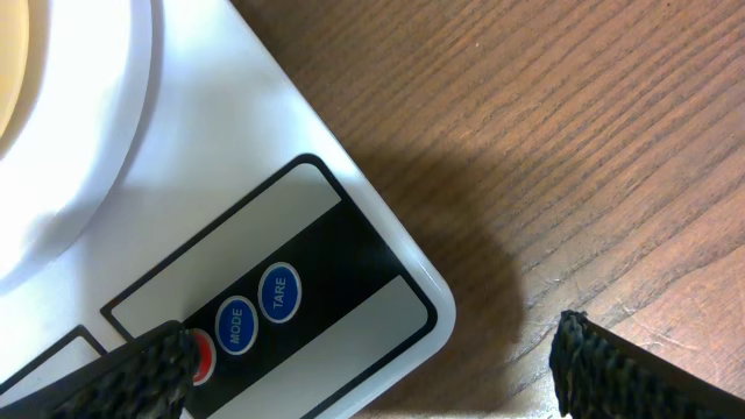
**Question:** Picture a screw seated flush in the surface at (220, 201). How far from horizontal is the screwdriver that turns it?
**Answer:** Around 86°

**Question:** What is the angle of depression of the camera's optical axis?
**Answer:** Around 87°

